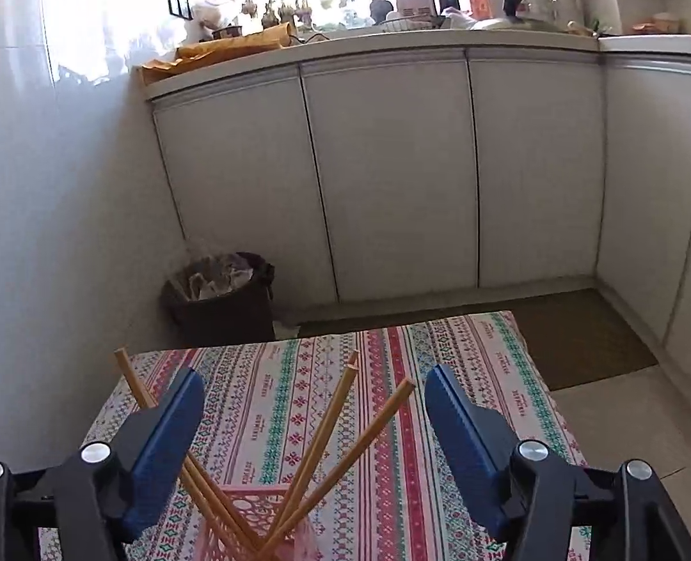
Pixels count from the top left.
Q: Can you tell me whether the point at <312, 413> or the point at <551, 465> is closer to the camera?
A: the point at <551, 465>
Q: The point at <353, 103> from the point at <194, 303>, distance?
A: around 59.1 centimetres
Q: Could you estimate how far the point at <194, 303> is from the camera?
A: around 82.2 centimetres
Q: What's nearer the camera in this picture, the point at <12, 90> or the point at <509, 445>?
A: the point at <509, 445>
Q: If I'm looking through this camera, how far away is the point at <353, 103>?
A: around 87.5 centimetres
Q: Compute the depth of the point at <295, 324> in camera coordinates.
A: around 117.0 centimetres
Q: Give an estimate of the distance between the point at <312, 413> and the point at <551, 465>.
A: around 41.8 centimetres
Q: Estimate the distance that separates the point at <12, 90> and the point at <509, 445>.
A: around 75.2 centimetres
